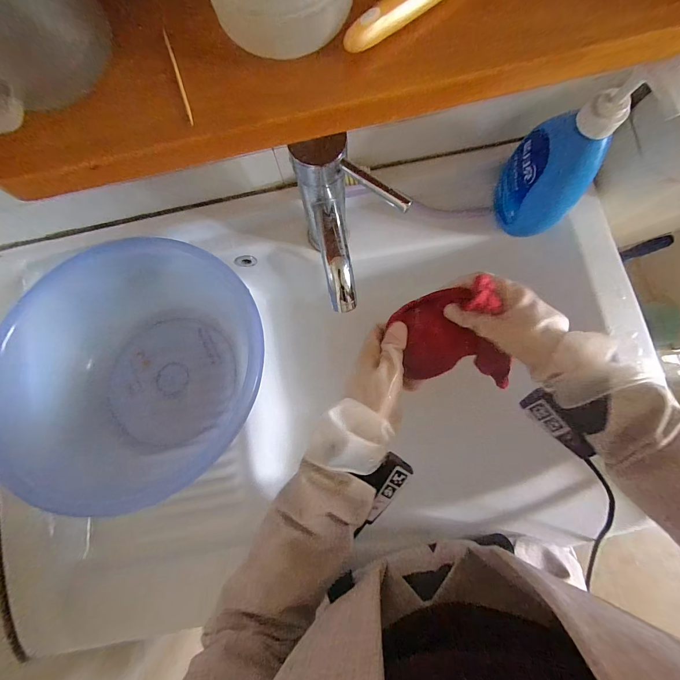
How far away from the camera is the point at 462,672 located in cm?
22.8

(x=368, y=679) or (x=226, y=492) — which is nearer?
(x=368, y=679)

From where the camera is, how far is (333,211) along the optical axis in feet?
1.06

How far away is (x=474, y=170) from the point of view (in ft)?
1.47

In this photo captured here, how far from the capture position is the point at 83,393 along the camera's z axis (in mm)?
440

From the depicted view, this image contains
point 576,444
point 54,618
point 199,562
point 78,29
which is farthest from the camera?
point 199,562

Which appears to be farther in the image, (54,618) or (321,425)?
(54,618)

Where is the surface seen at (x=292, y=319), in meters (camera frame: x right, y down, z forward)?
(-0.091, -0.040, 0.621)

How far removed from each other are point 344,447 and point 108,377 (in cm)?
38.7

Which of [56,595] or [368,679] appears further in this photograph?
[56,595]

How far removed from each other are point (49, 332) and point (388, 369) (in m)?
0.45

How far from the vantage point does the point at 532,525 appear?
40.1cm

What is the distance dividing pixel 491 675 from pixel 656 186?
1.717 ft

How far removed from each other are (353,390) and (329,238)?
15.4 centimetres

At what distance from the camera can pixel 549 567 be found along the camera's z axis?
350 millimetres

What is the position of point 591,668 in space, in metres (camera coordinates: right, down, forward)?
(0.108, 0.141, 0.138)

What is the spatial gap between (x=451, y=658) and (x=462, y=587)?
0.04 m

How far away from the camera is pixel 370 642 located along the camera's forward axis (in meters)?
0.19

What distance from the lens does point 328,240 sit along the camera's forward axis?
0.32m

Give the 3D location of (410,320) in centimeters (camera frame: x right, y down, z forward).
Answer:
(7.9, -2.2, 36.0)

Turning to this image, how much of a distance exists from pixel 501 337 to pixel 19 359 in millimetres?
571

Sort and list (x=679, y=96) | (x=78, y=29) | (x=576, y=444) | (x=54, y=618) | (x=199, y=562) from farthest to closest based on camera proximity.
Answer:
1. (x=199, y=562)
2. (x=54, y=618)
3. (x=576, y=444)
4. (x=679, y=96)
5. (x=78, y=29)

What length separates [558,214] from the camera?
36.7 cm
